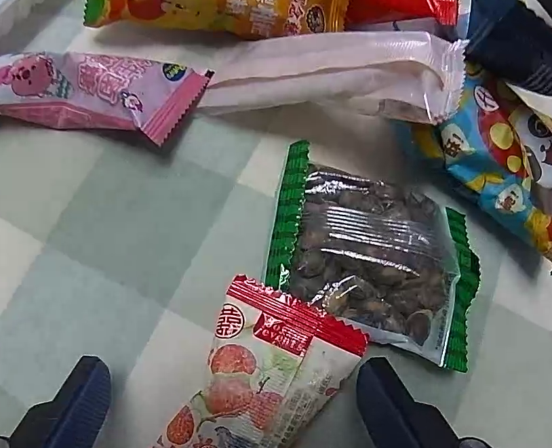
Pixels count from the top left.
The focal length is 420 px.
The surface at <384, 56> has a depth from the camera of 12.1 centimeters.
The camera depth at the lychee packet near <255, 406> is 11.9 centimeters.
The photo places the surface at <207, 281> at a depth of 13.6 centimeters.
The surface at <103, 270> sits 13.4 centimeters from the camera.
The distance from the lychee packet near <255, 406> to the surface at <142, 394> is 3.6 centimeters.
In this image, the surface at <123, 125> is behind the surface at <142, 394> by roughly 2.1 centimeters.
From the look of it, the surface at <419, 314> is 12.6 centimeters from the camera.
